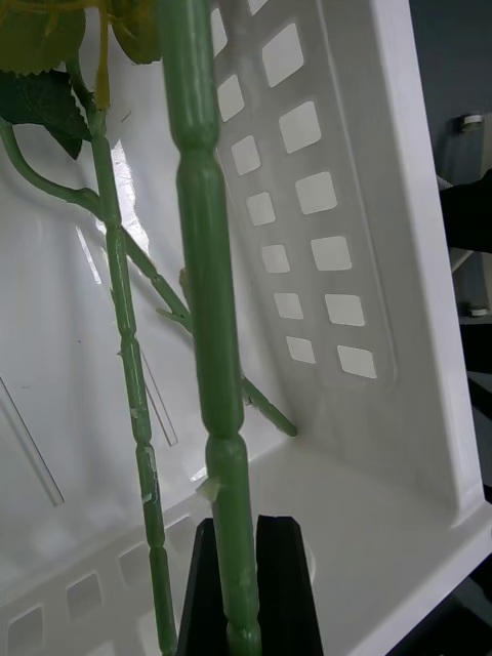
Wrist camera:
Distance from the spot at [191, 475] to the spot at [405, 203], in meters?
0.168 m
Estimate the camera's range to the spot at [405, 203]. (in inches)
5.0 in
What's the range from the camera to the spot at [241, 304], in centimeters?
21.6 cm
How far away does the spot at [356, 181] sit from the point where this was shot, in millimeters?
139 mm
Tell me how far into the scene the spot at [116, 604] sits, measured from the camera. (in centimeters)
17.5 cm
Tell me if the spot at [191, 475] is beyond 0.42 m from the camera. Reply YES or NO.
NO
